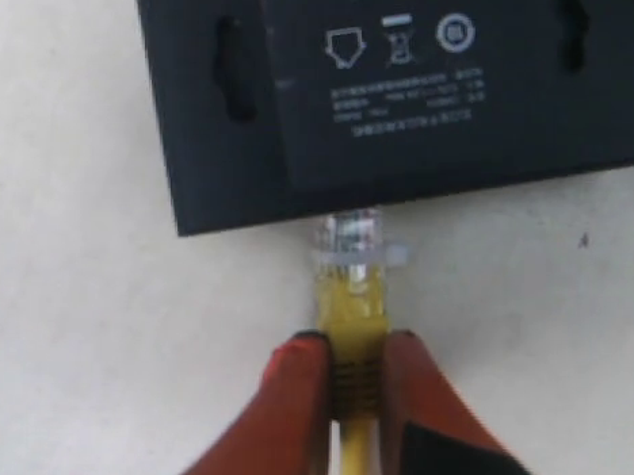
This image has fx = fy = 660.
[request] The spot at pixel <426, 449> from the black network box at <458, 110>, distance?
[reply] That's roughly 0.050 m.
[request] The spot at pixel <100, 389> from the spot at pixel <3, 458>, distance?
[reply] That's roughly 0.022 m.
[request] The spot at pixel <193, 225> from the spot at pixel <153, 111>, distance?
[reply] That's roughly 0.037 m.
